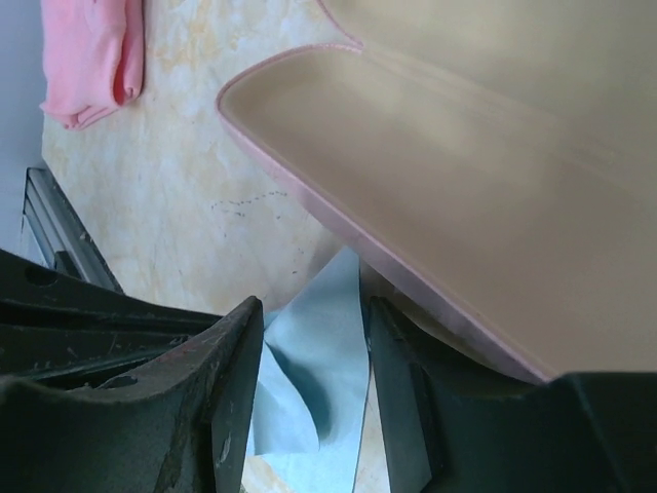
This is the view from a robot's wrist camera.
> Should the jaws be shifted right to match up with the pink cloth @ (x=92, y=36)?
No.
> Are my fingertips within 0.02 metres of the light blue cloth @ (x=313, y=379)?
No.
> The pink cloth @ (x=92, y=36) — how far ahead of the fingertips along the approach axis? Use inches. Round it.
Approx. 9 inches.
